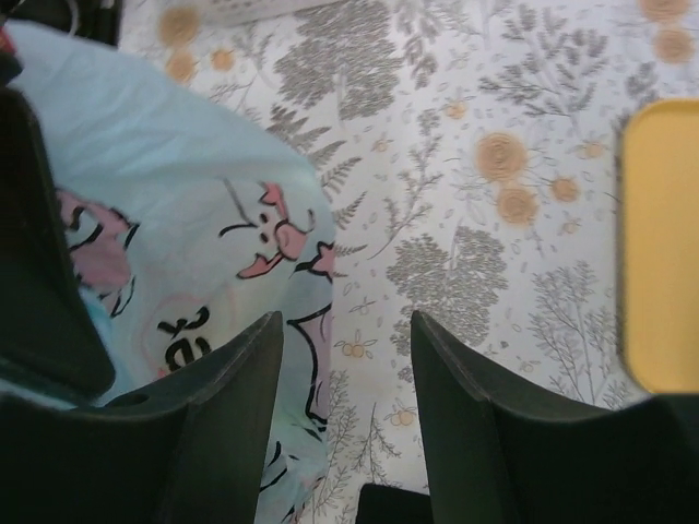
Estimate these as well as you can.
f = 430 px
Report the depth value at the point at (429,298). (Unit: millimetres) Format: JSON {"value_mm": 329}
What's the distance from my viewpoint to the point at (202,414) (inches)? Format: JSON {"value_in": 2.7}
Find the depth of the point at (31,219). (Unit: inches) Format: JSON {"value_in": 4.3}
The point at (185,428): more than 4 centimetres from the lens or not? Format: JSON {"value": true}
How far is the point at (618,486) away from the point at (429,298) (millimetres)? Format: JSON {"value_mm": 291}
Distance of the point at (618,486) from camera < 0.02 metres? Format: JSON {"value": false}
